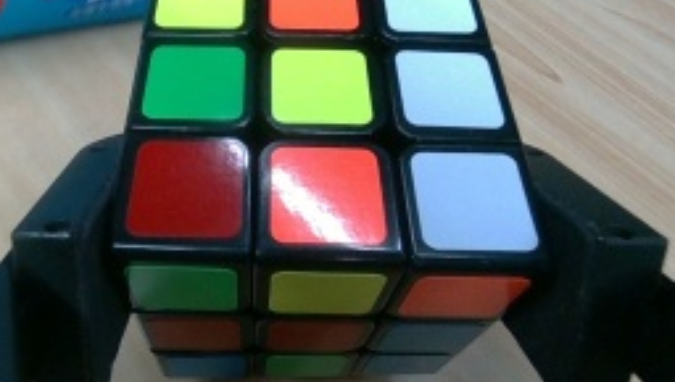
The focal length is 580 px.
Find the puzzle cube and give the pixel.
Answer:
[322, 164]

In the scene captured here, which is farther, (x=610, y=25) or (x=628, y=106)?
(x=610, y=25)

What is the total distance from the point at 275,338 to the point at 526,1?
0.179m

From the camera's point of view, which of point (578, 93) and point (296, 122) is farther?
point (578, 93)

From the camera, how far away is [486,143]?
7.4 cm

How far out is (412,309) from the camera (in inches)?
3.04

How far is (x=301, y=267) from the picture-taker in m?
0.065

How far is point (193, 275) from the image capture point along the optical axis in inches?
2.56

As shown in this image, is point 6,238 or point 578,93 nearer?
point 6,238

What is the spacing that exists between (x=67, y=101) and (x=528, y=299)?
0.439 feet

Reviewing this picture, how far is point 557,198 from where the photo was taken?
0.072 metres

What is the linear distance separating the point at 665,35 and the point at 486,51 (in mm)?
173

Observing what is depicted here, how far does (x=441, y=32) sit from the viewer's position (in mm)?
82

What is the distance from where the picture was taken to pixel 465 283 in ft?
0.230

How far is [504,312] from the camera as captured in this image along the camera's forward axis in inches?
3.18

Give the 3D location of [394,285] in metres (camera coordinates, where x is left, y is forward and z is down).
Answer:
(-0.006, 0.070, 0.011)

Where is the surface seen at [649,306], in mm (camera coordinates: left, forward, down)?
(-34, 69, 12)
